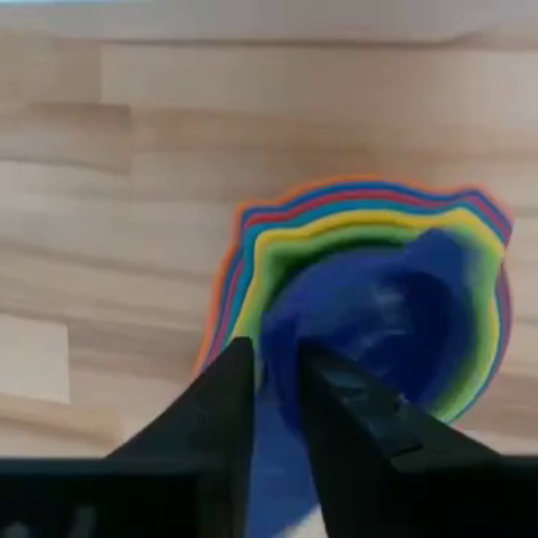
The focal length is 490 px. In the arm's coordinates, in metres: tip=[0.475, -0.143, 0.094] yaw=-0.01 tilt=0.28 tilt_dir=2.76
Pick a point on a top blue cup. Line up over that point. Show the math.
Top blue cup: pixel (395, 329)
Where the gripper would land: (285, 344)
Error right in the image ≈ 0.025 m
Error up in the image ≈ 0.003 m
Image right, in the arm's axes = (cos(yaw), sin(yaw)) = (cos(-0.01), sin(-0.01)) = (1.000, -0.010)
Image up, in the arm's axes = (-sin(yaw), cos(yaw)) = (0.010, 1.000)
Move = error right * image right + error up * image up = 0.025 * (1.000, -0.010) + 0.003 * (0.010, 1.000) = (0.025, 0.003) m
Target = tip + move = (0.475, -0.143) + (0.025, 0.003) = (0.500, -0.140) m
Distance to move = sqrt(0.025^2 + 0.003^2) = 0.025 m
Already lined up (within 0.02 m)? 0.025 >= 0.02, so no
